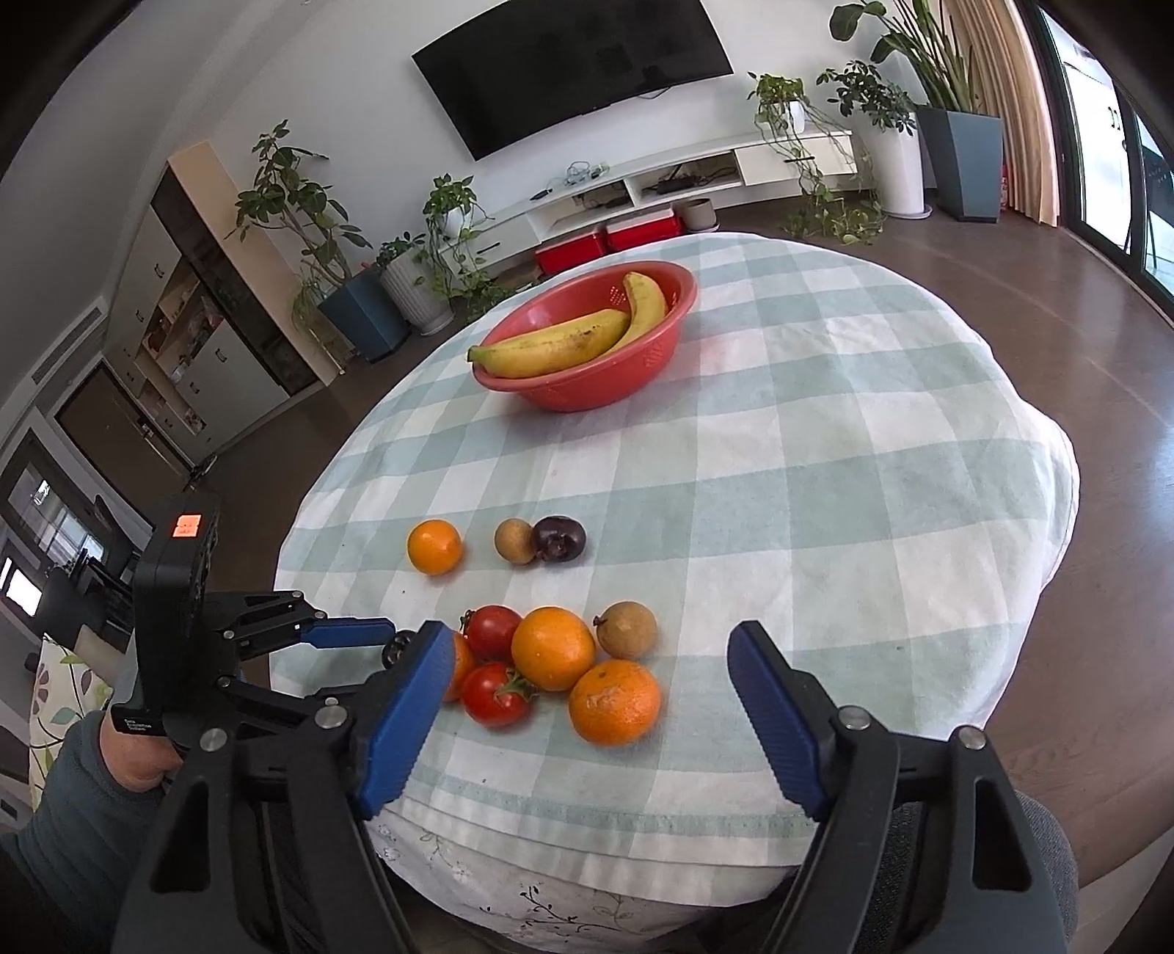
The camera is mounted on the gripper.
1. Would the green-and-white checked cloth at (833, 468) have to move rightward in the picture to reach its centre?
No.
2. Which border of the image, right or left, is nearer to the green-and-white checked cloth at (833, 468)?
Right.
